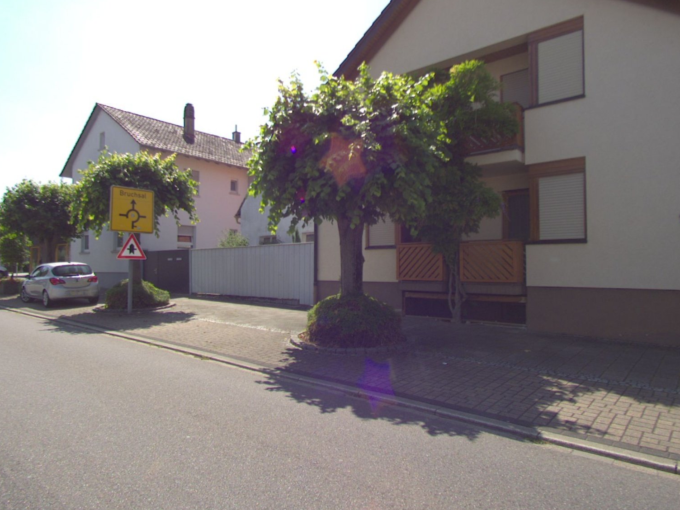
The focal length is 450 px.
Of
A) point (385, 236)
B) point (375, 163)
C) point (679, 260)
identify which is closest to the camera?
point (375, 163)

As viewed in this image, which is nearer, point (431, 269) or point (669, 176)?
point (669, 176)

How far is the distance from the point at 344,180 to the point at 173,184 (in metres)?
8.72

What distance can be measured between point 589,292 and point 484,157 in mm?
3390

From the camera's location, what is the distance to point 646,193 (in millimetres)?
8574

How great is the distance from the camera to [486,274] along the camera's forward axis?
9.91m

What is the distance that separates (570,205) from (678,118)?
2164 millimetres

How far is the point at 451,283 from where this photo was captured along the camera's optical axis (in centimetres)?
1062

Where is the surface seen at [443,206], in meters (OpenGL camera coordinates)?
(2.10, 0.96, -9.41)

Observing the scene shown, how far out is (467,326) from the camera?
9909 millimetres

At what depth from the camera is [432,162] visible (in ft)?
24.2

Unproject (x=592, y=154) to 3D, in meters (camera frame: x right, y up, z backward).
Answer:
(4.84, 1.88, -9.08)

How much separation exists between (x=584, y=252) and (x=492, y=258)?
5.46 feet

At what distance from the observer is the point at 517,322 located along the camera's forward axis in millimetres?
9939

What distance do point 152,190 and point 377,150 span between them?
872 centimetres

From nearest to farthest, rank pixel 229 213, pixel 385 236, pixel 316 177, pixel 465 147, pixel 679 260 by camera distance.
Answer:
1. pixel 316 177
2. pixel 679 260
3. pixel 465 147
4. pixel 385 236
5. pixel 229 213

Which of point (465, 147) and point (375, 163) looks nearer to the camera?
point (375, 163)

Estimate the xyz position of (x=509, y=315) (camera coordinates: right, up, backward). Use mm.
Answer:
(4036, -1407, -11180)

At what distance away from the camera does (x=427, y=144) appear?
7243mm

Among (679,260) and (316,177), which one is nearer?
(316,177)

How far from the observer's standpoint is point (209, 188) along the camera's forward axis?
23.6m

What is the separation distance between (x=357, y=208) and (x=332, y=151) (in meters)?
1.03

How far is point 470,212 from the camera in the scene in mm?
9180
